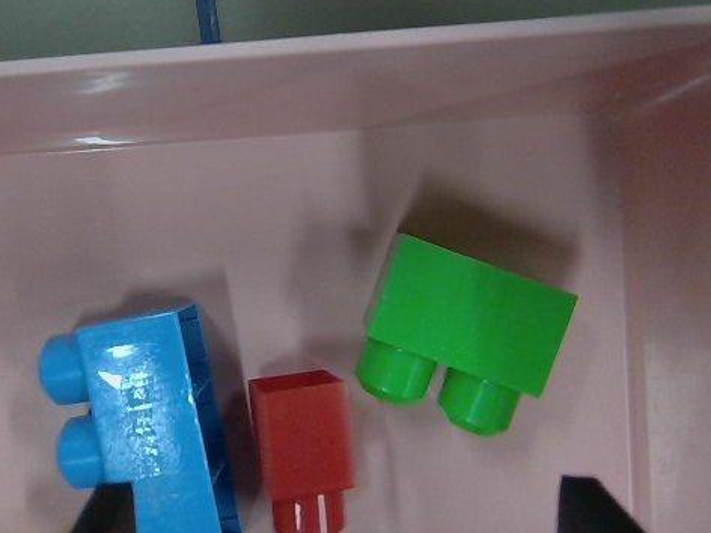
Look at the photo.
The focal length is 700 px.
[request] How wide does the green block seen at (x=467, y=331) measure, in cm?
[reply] 6.4 cm
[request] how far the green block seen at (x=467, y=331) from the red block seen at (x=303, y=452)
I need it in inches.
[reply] 2.8 in
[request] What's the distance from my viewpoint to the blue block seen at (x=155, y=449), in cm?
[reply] 24.5 cm
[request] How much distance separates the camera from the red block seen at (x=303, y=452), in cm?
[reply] 24.3 cm
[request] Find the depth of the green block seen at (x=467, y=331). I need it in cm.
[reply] 23.8 cm
